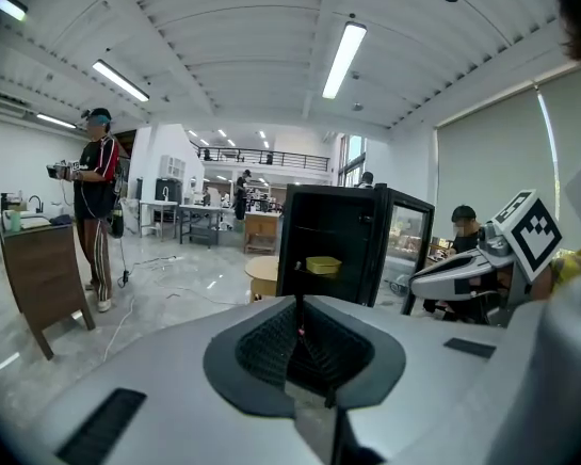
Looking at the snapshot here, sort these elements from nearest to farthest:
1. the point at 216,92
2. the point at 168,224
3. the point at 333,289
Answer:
1. the point at 333,289
2. the point at 216,92
3. the point at 168,224

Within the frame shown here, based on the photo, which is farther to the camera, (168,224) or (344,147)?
(344,147)

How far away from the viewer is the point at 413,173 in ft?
7.157

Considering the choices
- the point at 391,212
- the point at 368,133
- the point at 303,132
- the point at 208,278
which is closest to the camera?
the point at 391,212

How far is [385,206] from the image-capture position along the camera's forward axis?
415 mm

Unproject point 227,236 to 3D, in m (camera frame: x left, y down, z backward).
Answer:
(1.283, 0.088, -3.203)

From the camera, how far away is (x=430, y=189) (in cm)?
188.8

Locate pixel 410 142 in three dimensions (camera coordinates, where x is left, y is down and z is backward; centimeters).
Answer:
(-211.2, -156.0, -212.7)

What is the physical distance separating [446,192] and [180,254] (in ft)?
13.777

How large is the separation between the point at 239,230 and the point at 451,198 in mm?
3837

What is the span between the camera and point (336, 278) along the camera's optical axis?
2.357 feet

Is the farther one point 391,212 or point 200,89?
point 200,89

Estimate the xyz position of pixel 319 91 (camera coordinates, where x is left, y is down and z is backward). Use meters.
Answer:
(-0.383, -2.007, -1.772)

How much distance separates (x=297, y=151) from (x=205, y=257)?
138.53 inches

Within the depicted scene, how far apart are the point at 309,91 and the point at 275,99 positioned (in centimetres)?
80.0

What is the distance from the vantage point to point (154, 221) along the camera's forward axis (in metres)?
3.002

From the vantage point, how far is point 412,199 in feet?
1.464

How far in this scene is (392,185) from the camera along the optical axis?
2.739m

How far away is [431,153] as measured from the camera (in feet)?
5.828

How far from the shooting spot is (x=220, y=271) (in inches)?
80.46

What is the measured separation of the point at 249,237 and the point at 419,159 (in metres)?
3.266

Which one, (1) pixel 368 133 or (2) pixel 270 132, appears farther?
(2) pixel 270 132

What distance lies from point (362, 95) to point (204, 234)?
12.307 ft
